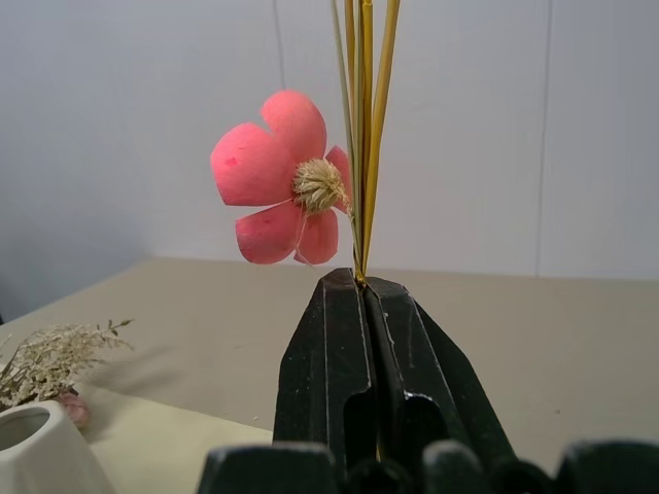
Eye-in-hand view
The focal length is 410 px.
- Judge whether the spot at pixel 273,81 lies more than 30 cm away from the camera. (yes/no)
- yes
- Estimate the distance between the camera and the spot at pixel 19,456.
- That's 17.6 cm.
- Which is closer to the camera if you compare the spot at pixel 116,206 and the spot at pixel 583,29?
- That would be the spot at pixel 583,29.
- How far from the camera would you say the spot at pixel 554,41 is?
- Close to 51.3 cm.
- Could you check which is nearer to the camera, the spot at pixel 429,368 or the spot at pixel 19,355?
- It looks like the spot at pixel 429,368 is nearer.
